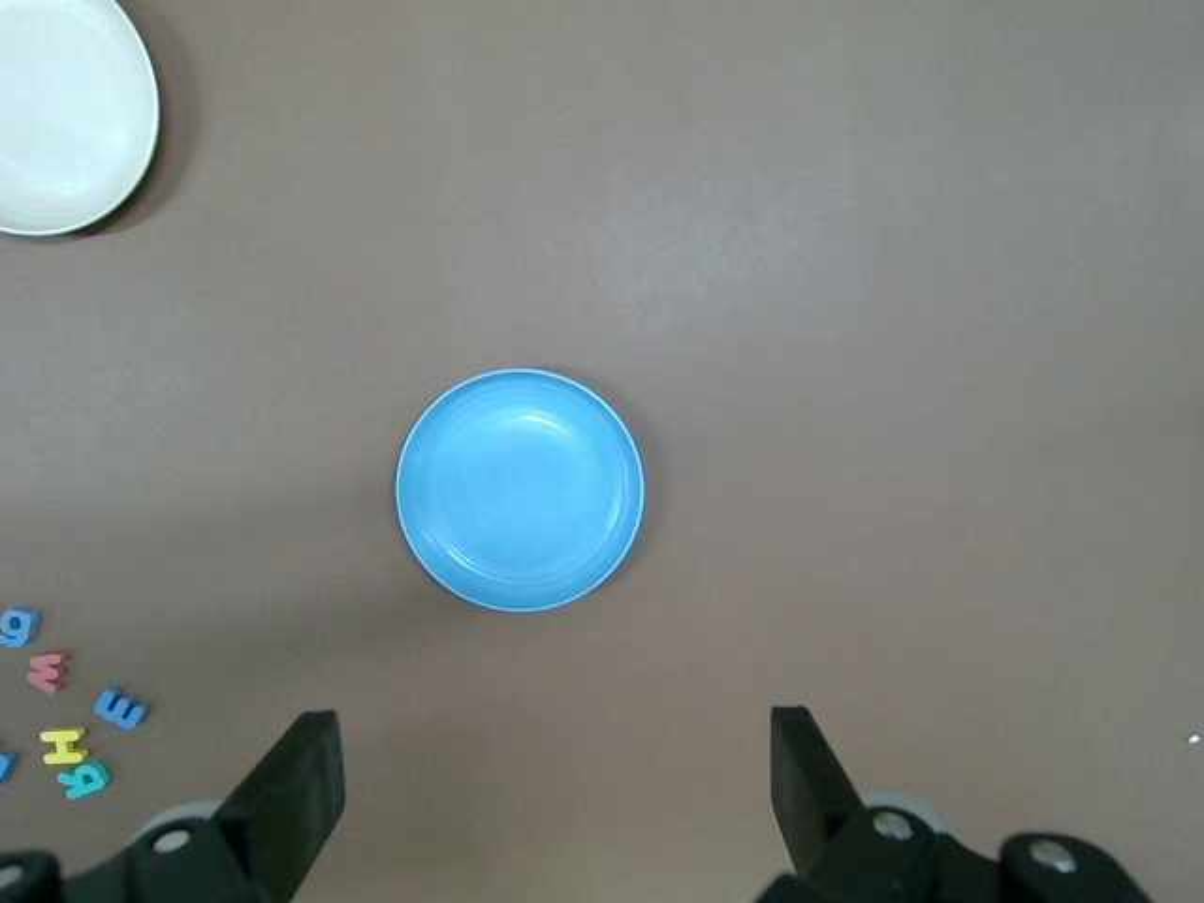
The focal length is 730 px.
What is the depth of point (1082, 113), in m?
0.577
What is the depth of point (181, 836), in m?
0.104
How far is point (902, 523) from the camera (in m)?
0.622
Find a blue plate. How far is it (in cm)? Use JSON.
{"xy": [520, 490], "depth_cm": 60.2}
